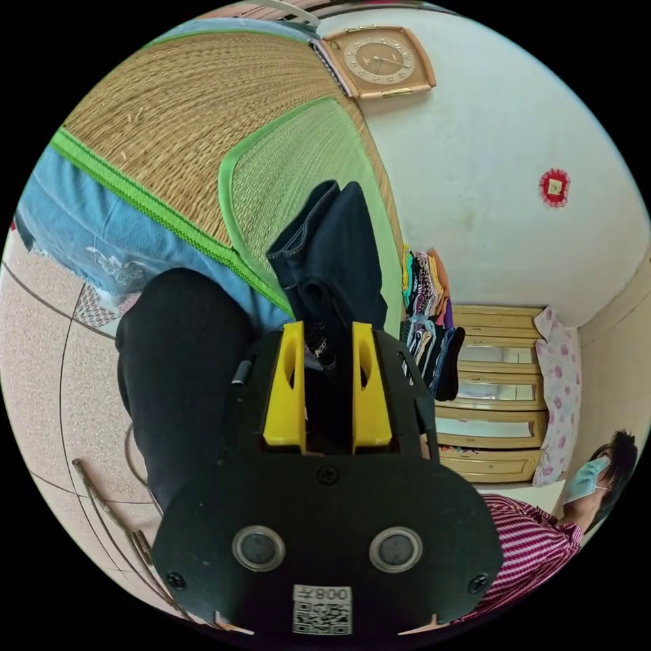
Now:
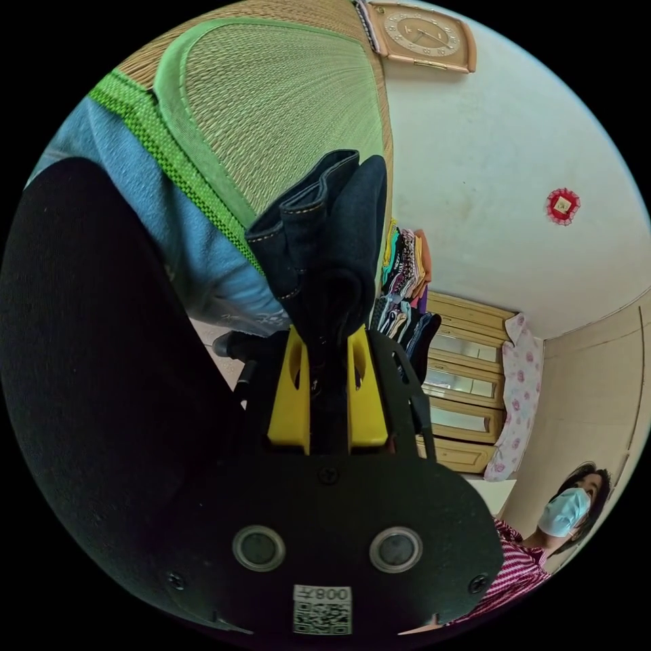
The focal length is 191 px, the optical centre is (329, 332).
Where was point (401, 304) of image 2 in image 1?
[425, 323]
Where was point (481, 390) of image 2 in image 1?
[523, 395]
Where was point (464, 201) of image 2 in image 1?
[464, 214]
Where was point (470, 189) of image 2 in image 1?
[467, 201]
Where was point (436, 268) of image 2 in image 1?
[453, 282]
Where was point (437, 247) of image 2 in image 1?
[452, 261]
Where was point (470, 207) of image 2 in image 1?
[472, 218]
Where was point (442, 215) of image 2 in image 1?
[448, 231]
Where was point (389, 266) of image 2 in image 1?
[409, 289]
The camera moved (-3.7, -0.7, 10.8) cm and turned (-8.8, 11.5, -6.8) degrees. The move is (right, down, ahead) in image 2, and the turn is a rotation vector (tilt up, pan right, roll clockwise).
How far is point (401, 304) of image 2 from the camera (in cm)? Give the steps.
Same point in image 1: (425, 323)
Lens distortion: too large to triangulate
Estimated depth ≈ 94.9 cm
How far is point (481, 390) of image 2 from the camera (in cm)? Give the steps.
Same point in image 1: (523, 395)
Lens distortion: too large to triangulate
Estimated depth ≈ 140.6 cm
